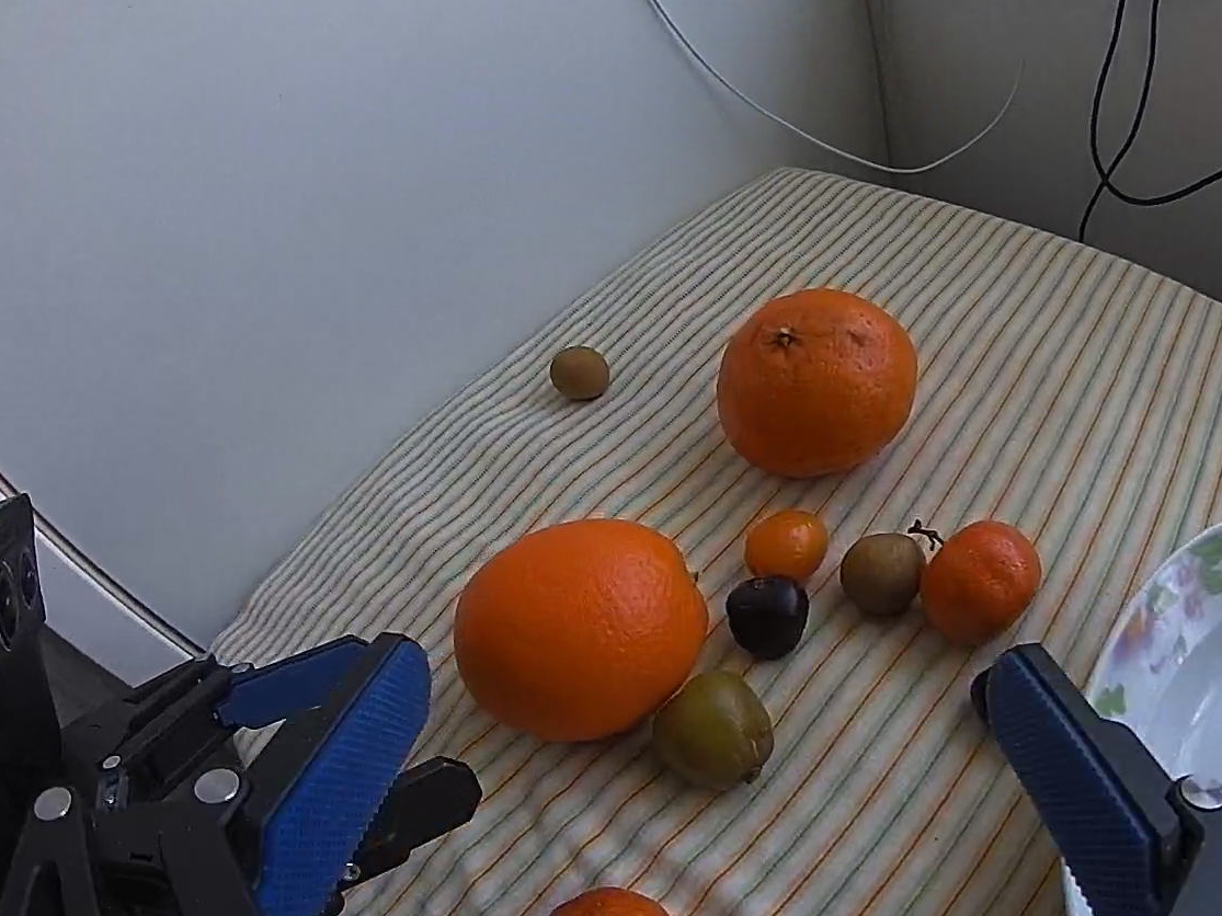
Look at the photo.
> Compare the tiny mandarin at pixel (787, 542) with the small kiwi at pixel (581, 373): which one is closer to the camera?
the tiny mandarin
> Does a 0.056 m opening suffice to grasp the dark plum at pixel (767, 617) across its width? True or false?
true
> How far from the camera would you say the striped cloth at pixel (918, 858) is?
15.1 cm
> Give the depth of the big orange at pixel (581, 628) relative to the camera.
16.9 cm
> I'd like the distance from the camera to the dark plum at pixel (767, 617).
19.7 cm
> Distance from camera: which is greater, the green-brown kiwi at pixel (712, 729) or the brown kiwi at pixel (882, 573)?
the brown kiwi
